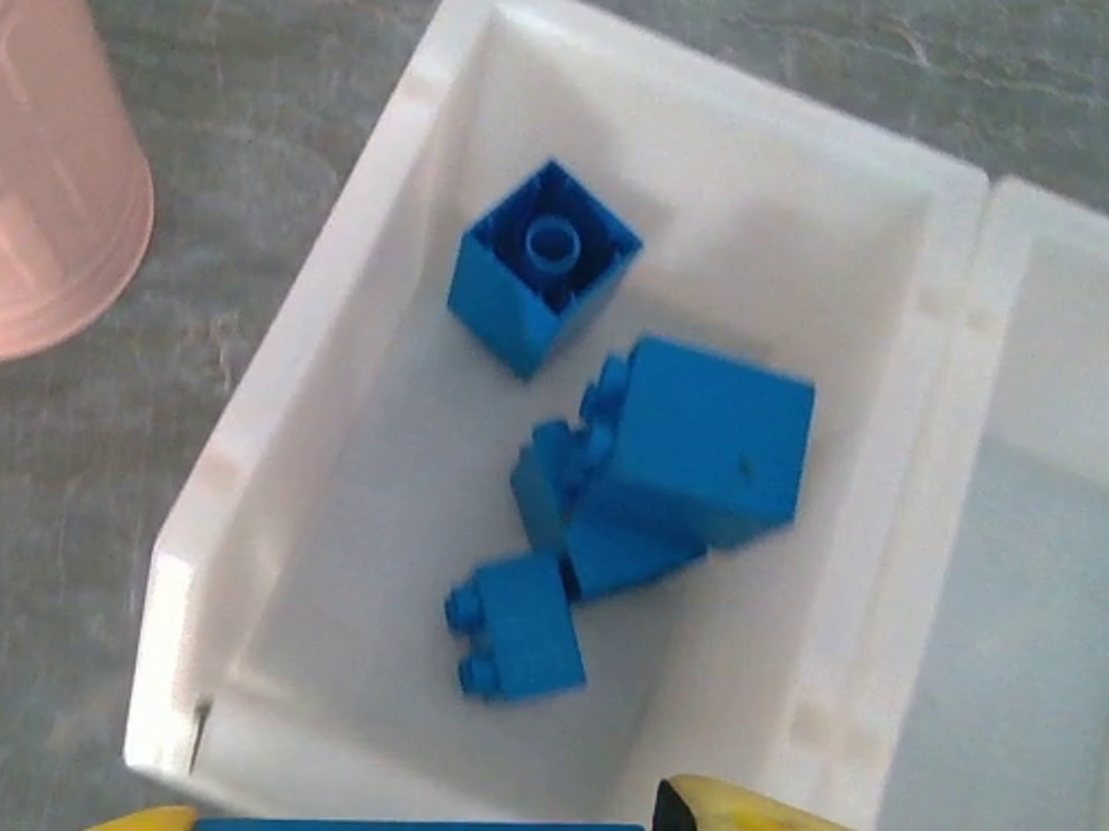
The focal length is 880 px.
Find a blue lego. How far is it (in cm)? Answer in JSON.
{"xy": [544, 259], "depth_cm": 21.7}
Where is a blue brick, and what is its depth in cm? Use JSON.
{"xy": [693, 442], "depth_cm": 17.6}
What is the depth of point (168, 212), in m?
0.251
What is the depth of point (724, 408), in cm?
17.8
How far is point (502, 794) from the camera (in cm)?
21.8
